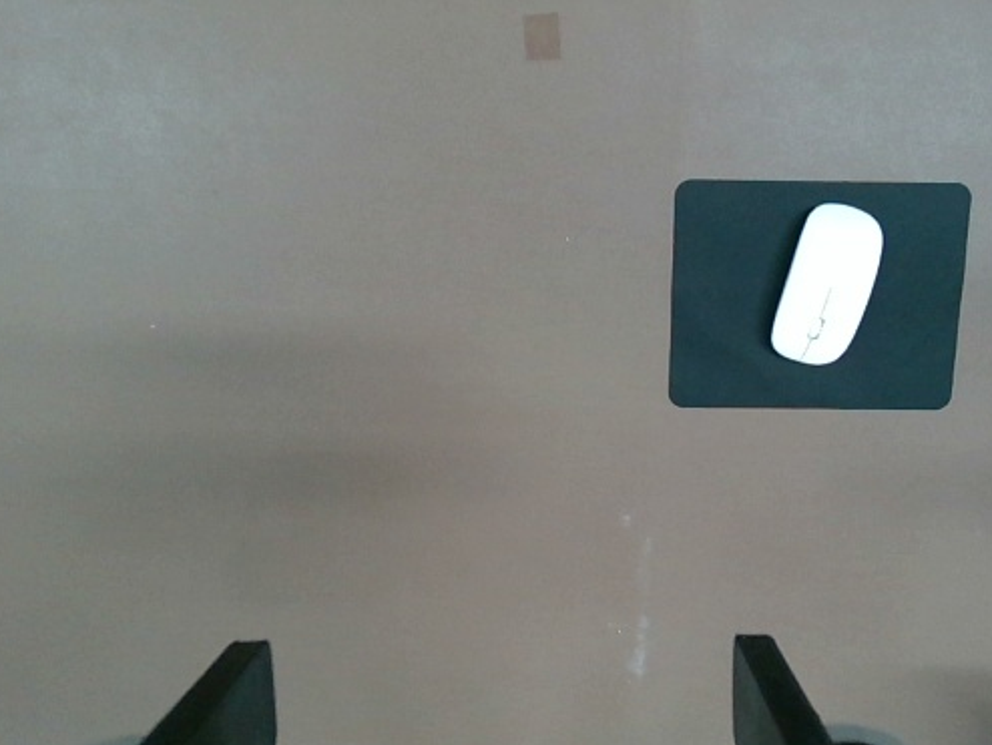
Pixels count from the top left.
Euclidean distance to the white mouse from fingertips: 44 centimeters
